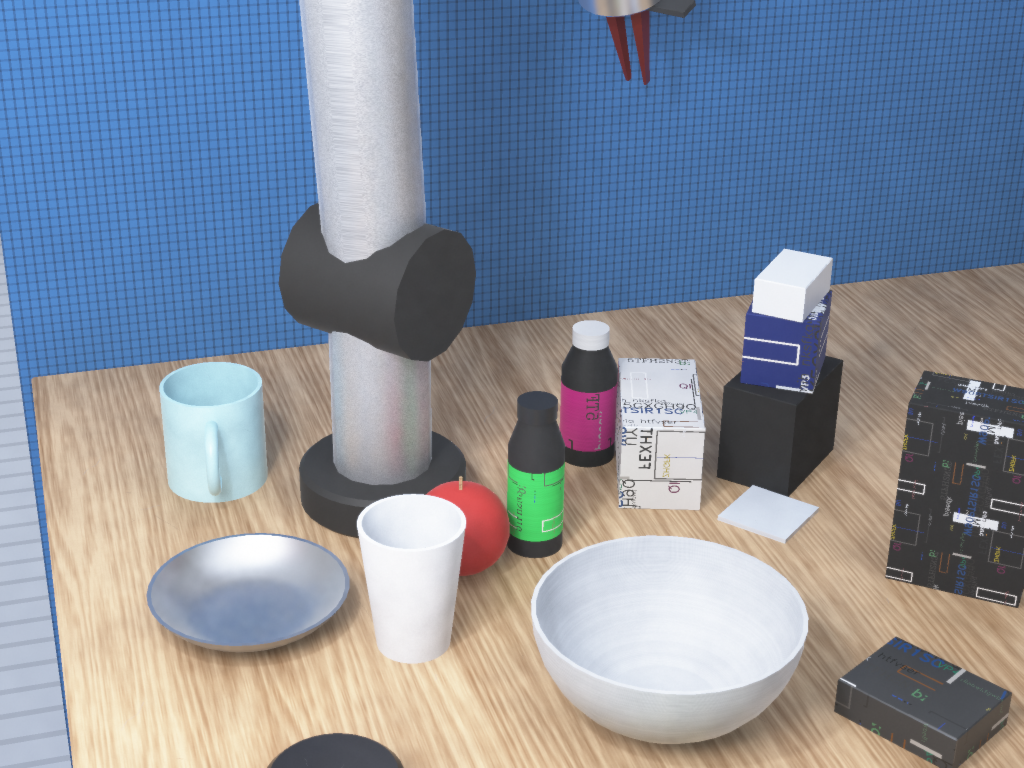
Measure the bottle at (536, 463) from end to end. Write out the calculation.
Actual size ~ 12.9 cm
Edge pixels: (536, 391), (536, 557)
Apparent size = 557 - 391 = 166 px
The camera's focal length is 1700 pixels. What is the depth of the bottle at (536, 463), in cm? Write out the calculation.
Distance = focal length * actual size / apparent size = 1700 * 12.9 / 166 = 132.1 cm
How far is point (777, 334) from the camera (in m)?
1.333
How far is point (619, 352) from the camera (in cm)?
160.4
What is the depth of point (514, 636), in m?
1.196
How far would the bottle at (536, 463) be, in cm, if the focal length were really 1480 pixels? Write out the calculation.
Distance = focal length * actual size / apparent size = 1480 * 12.9 / 166 = 115.0 cm
